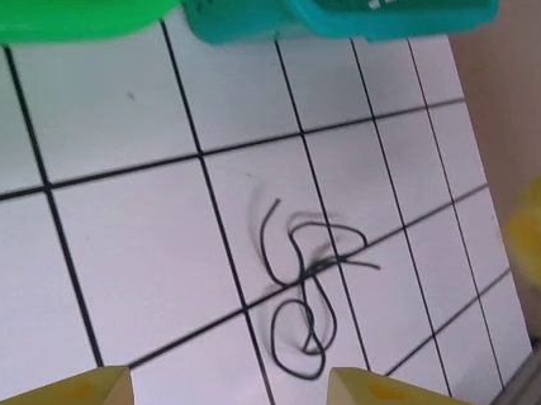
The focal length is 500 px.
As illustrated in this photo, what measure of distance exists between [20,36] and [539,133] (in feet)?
1.944

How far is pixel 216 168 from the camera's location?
0.316 m

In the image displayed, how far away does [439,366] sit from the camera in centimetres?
45.7

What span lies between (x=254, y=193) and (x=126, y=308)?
11.9 cm

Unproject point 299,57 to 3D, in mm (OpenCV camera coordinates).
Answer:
(22, -112, 393)

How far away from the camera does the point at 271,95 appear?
14.32 inches

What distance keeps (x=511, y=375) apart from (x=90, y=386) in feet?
1.880

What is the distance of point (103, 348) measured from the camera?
245mm

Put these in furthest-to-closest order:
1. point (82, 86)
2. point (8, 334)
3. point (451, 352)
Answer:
point (451, 352) → point (82, 86) → point (8, 334)

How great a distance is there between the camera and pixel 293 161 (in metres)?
0.367

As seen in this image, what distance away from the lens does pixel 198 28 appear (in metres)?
0.313

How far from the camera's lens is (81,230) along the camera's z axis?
0.247m

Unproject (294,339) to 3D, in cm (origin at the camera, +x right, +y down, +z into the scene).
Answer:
(1.6, 9.2, 33.9)

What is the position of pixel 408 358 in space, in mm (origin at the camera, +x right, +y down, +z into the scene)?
(114, 130, 426)

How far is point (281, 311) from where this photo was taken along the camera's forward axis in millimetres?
334

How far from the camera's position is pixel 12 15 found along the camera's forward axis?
147 mm

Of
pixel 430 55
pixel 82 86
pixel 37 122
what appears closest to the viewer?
pixel 37 122

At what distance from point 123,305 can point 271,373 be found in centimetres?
11.5

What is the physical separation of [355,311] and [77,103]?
0.252 metres

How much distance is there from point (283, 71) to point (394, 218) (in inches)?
6.46

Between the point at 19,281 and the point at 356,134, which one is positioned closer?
the point at 19,281

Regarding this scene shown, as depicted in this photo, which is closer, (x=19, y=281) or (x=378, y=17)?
(x=19, y=281)
